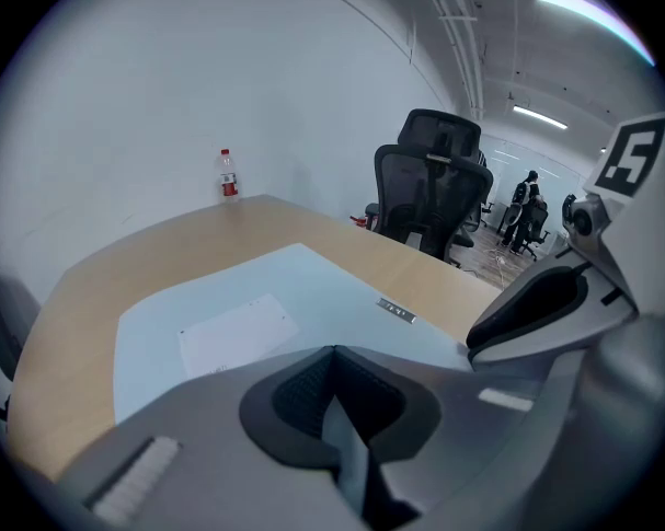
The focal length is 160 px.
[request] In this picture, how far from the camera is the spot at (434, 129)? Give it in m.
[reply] 0.442 m.
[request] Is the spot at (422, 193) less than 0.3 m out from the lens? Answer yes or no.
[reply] No.
